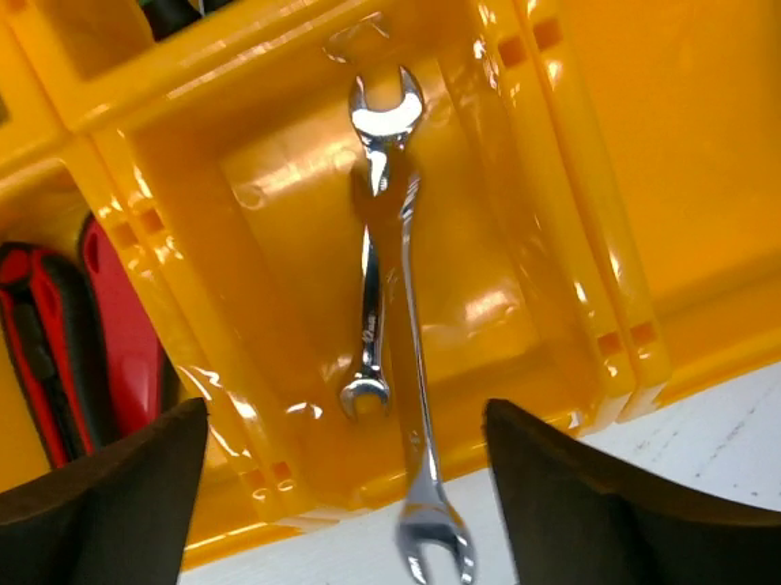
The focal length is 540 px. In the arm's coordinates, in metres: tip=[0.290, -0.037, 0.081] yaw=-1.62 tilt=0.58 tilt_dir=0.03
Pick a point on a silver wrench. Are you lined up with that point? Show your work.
Silver wrench: at (383, 129)
Spot straight below the gripper: (358, 329)
Offset right in the picture ≈ 0.011 m
Offset up in the picture ≈ 0.083 m
Picture right, in the arm's axes = (cos(yaw), sin(yaw)) = (cos(-1.62), sin(-1.62)) = (-0.049, -0.999)
Picture up, in the arm's axes = (-sin(yaw), cos(yaw)) = (0.999, -0.049)
Move = offset right · picture right + offset up · picture up = 0.011 · (-0.049, -0.999) + 0.083 · (0.999, -0.049) = (0.082, -0.015) m
New position = tip + move = (0.290, -0.037) + (0.082, -0.015) = (0.372, -0.052) m
Distance to move = √(0.082² + (-0.015)²) = 0.083 m
Lined up (within 0.02 m)? 0.083 ≥ 0.02, so no
